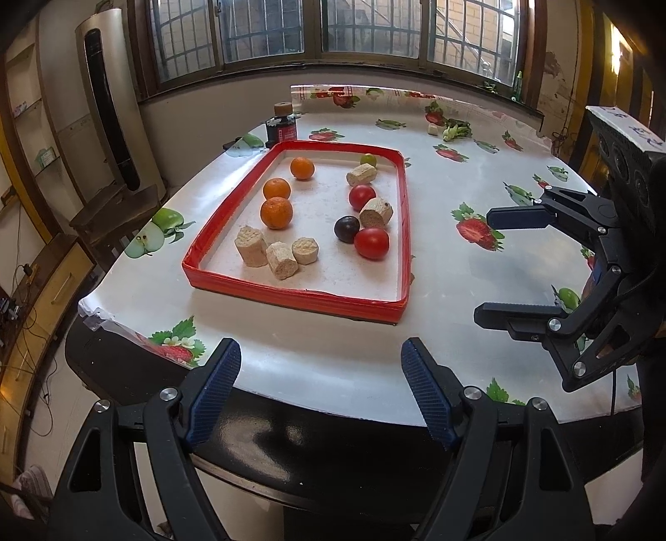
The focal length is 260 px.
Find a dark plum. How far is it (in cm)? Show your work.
Location: (346, 229)
Endpoints: (340, 241), (353, 215)
Size in the image = √((353 − 340)² + (241 − 215)²) = 29 px
Physical size ≈ 3.0 cm
Distance = focal length × physical size / size in the image = 260 × 3.0 / 29 = 26.9 cm
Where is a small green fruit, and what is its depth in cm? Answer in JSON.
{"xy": [369, 159], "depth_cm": 35.8}
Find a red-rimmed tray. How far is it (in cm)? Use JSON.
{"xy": [291, 294], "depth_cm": 19.4}
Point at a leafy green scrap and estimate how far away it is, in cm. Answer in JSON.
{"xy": [456, 130], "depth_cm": 49.8}
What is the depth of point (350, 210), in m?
0.30
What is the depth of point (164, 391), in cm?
7.2
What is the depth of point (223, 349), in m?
0.10
